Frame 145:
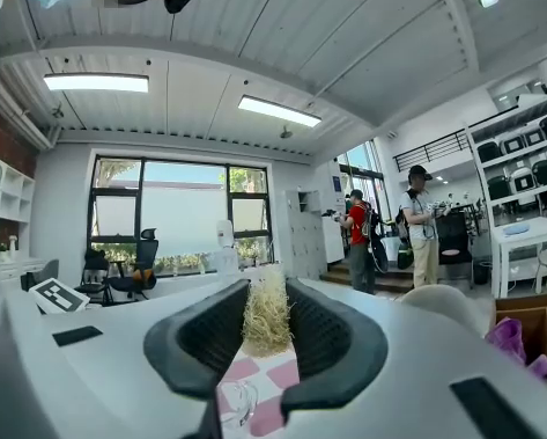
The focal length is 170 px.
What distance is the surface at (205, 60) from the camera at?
Looks like 1.20m.
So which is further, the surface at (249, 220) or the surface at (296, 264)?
The surface at (249, 220) sits farther back.
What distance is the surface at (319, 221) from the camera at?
About 3.64m from the camera.
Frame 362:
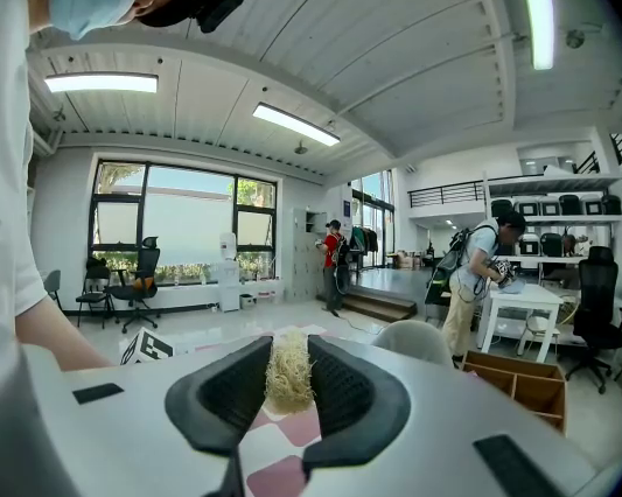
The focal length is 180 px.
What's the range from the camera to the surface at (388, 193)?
The camera is 5.76m from the surface at (388, 193).
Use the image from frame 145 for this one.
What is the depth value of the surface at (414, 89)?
It's 1.83m away.
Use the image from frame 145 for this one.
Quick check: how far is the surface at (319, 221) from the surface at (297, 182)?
It's about 1.14m.
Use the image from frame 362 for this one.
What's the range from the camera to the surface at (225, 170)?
The camera is 3.10m from the surface at (225, 170).
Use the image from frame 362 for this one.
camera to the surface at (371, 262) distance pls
Depth: 5.73m.
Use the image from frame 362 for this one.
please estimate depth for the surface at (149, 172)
It's 2.21m away.
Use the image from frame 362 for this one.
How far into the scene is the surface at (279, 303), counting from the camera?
It's roughly 3.21m from the lens.
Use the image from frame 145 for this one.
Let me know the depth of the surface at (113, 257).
2.43m, roughly.
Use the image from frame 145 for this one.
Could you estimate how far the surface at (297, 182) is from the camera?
It's 4.14m away.
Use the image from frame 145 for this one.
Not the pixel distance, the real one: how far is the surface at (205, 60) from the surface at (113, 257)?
Around 3.34m, point to point.
